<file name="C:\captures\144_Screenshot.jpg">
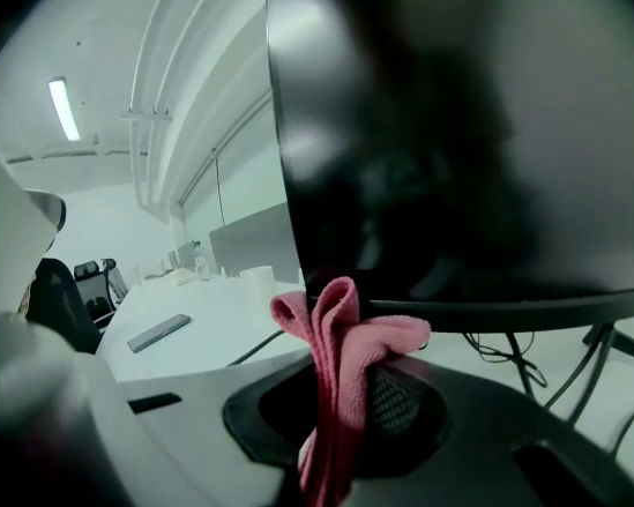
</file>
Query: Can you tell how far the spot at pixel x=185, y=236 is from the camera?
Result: 2.683 m
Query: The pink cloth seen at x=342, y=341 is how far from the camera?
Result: 0.083 m
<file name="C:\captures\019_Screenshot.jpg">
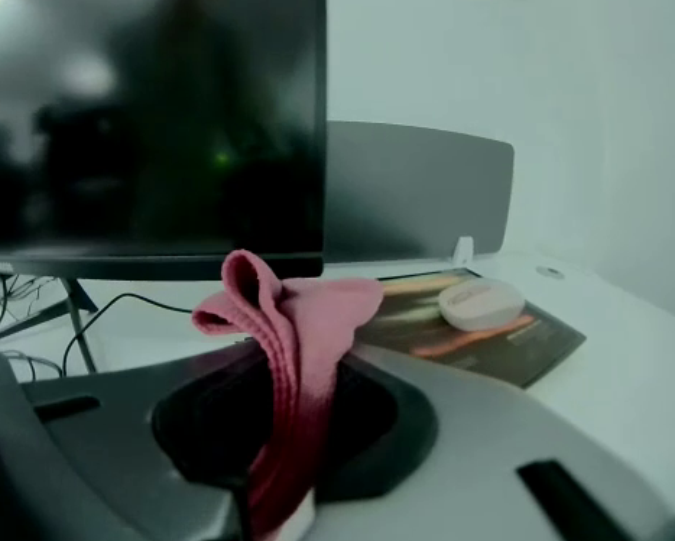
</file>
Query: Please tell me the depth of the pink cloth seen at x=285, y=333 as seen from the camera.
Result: 0.084 m
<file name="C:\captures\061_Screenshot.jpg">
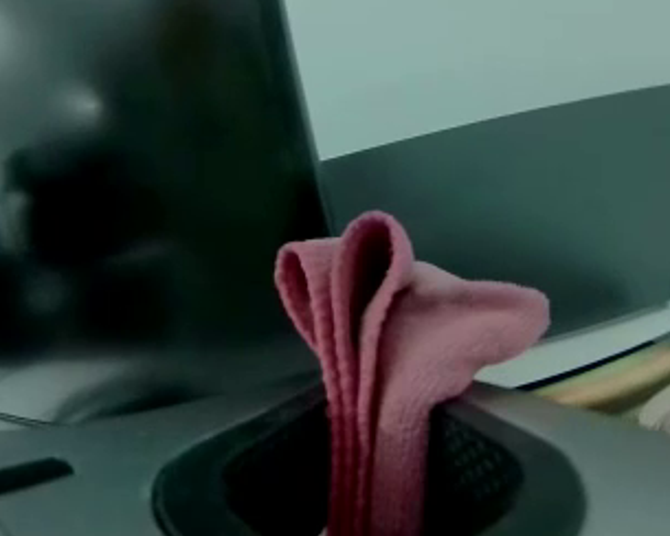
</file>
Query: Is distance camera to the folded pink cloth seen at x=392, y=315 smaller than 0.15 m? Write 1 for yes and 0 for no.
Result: 1
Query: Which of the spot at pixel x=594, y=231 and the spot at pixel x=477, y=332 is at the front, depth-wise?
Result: the spot at pixel x=477, y=332
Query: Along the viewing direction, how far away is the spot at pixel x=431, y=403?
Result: 0.083 m
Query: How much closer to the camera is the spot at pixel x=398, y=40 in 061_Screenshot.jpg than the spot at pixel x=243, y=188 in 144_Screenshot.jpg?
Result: 0.836 m
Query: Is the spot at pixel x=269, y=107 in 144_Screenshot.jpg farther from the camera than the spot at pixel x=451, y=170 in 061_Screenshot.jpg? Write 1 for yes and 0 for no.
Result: 1
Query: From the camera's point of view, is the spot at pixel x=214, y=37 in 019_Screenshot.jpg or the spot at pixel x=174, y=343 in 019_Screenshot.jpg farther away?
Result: the spot at pixel x=174, y=343 in 019_Screenshot.jpg
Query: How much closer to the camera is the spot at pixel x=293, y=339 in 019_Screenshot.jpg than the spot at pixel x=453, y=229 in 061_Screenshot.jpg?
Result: 0.264 m
